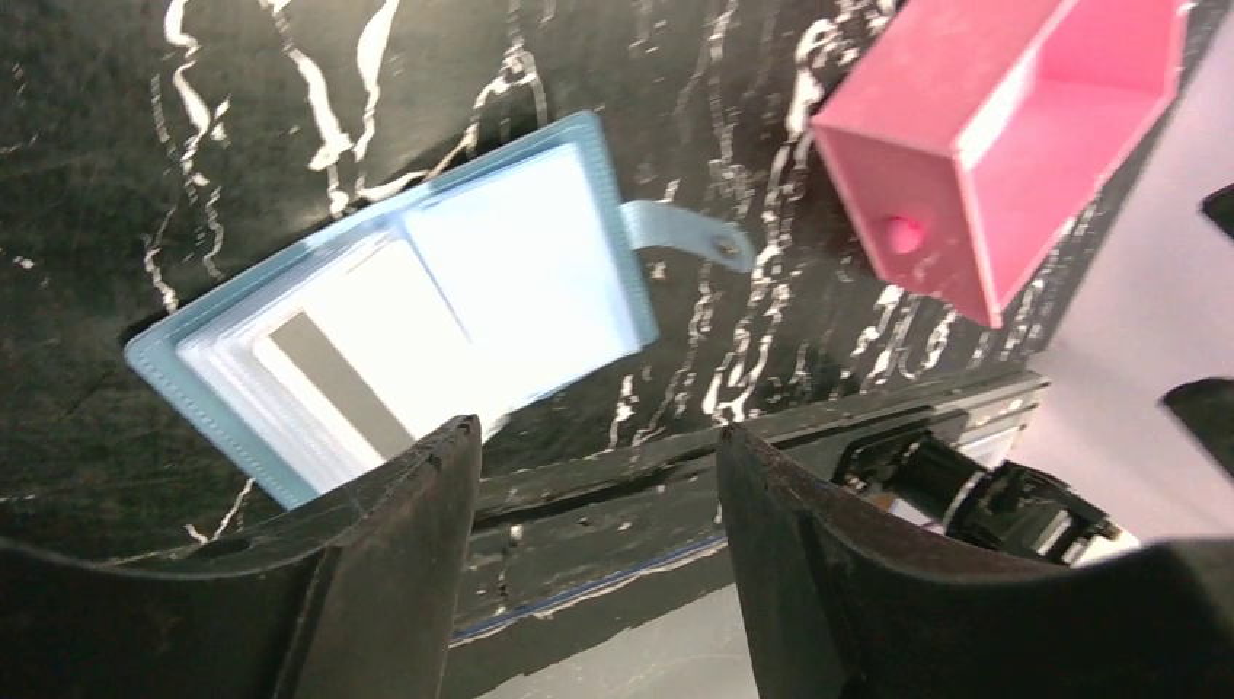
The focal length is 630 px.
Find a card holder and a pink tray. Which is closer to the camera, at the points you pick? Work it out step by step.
Card holder: at (456, 299), depth ≈ 21.8 cm
Pink tray: at (1042, 95), depth ≈ 39.2 cm
Compare the depths: 21.8 < 39.2
Closer: card holder
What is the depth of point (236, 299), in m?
0.184
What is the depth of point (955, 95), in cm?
25.8
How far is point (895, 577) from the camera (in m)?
0.061
